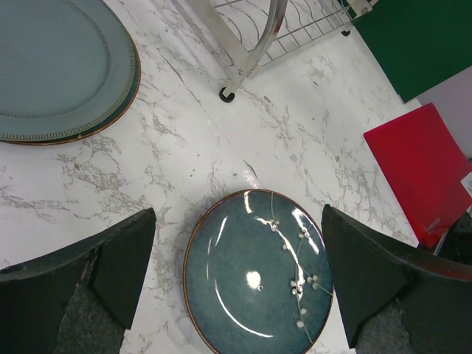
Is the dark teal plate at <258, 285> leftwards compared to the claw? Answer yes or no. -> No.
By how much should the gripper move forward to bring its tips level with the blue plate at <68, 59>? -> The blue plate at <68, 59> is 23.3 centimetres ahead.
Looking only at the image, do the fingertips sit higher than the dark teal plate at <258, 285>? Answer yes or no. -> Yes.
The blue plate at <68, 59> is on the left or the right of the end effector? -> The answer is left.
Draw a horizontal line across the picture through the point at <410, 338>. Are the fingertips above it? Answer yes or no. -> Yes.
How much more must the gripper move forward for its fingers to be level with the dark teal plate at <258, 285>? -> Around 4.9 centimetres forward.
